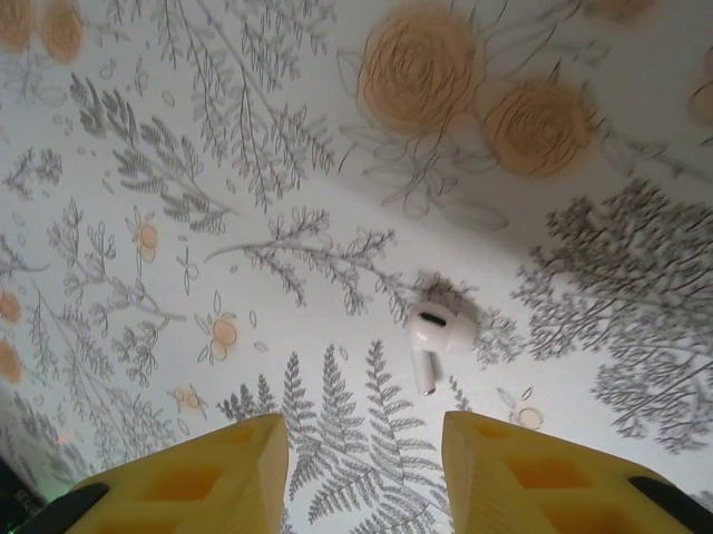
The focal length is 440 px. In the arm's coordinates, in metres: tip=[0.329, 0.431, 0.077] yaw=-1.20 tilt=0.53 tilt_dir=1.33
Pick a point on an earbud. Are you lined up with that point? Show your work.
Earbud: pixel (437, 330)
Spot straight below the gripper: (434, 353)
Offset right in the picture ~ 0.001 m
Offset up in the picture ~ 0.009 m
Picture right, in the arm's axes = (cos(yaw), sin(yaw)) = (cos(-1.20), sin(-1.20)) = (0.362, -0.932)
Picture up, in the arm's axes = (-sin(yaw), cos(yaw)) = (0.932, 0.362)
Move = offset right * picture right + offset up * picture up = 0.001 * (0.362, -0.932) + 0.009 * (0.932, 0.362) = (0.009, 0.002) m
Target = tip + move = (0.329, 0.431) + (0.009, 0.002) = (0.338, 0.433) m
Length of the move = sqrt(0.009**2 + 0.002**2) = 0.009 m
Lined up (within 0.02 m)? 0.009 < 0.02, so yes
